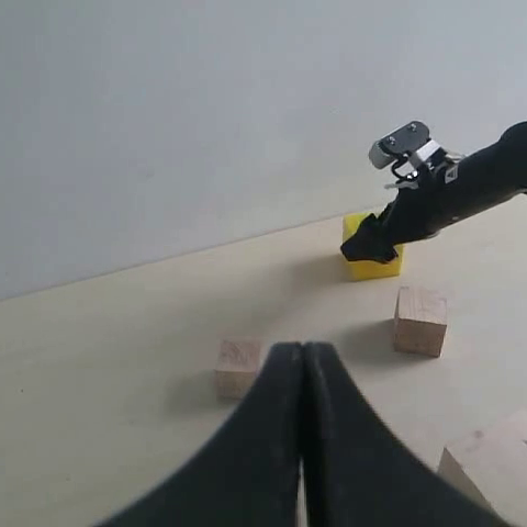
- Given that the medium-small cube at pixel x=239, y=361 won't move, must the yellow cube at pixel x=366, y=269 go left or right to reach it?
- left
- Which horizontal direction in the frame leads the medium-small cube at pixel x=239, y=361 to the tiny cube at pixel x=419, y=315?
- right
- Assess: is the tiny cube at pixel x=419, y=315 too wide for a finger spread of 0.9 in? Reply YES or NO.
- YES
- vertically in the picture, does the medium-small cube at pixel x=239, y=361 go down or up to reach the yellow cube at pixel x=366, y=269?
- up
